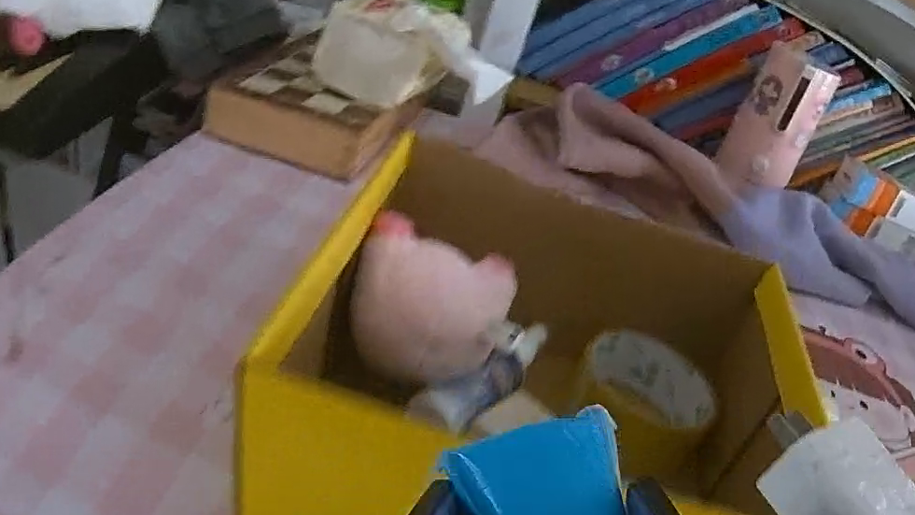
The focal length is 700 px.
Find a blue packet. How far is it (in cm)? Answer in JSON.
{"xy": [539, 489], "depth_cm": 13.7}
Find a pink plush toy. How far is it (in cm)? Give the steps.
Pixel: (430, 311)
Edge pixels: (356, 279), (493, 336)
Apparent span = sqrt((493 - 356)**2 + (336 - 279)**2) = 148 px
True span ~ 7.2 cm
Depth = focal length * true span / apparent span = 700 * 7.2 / 148 = 34.1 cm
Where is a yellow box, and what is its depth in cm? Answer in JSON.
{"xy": [326, 442], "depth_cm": 22.7}
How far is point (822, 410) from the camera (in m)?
0.305
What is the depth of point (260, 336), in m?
0.222
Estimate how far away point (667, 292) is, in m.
0.425
